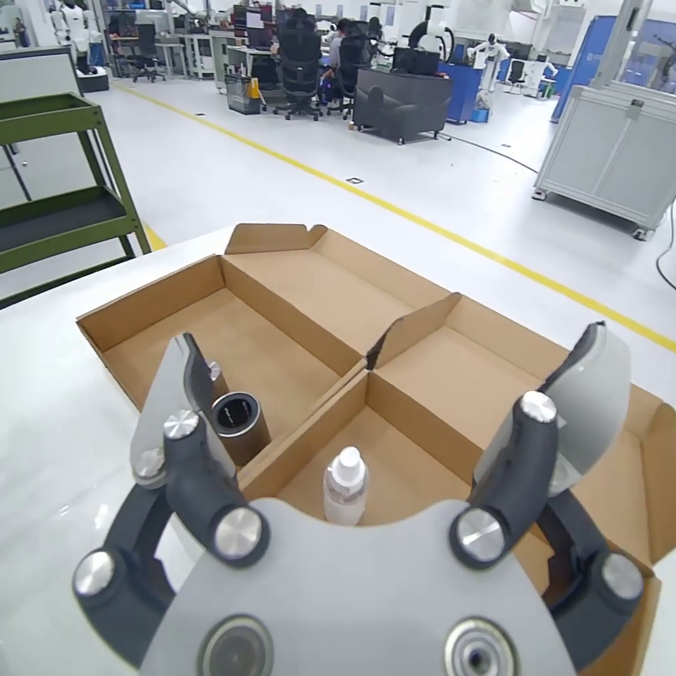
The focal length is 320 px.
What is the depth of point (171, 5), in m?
4.811
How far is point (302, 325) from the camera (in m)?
0.452
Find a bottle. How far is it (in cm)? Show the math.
Location: (344, 485)
Edge pixels: (322, 486), (368, 486)
Size in pixels = 368 - 322 = 46 px
Actual size: about 3.7 cm
Distance from the camera = focal length * actual size / size in pixels = 320 * 3.7 / 46 = 25.7 cm
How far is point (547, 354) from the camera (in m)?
0.467
